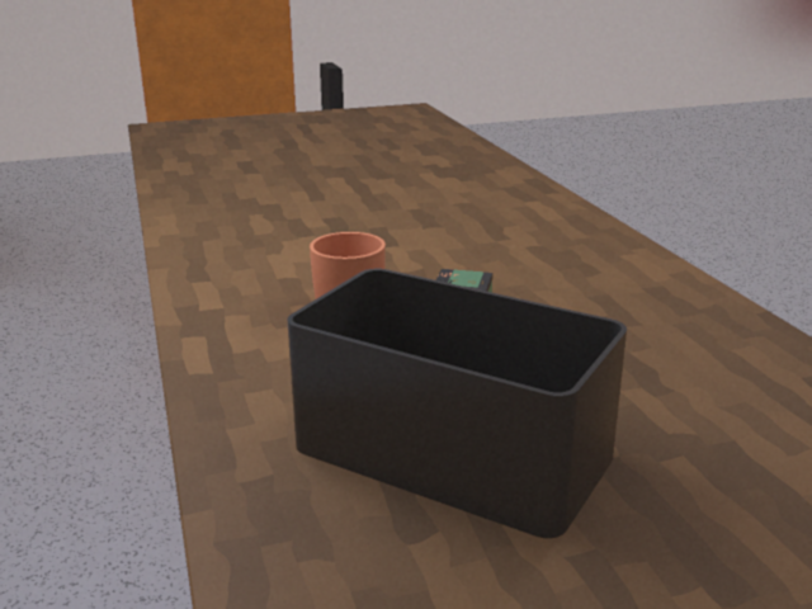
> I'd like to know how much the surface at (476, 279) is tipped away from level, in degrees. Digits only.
0
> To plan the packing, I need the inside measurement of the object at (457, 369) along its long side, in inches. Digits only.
8.6
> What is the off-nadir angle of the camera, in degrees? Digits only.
66
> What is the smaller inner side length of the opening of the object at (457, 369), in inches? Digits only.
4.7
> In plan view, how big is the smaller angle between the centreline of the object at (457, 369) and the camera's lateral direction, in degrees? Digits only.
31
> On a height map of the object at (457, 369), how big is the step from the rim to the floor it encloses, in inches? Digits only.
4.2
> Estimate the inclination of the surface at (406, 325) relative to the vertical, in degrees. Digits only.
0
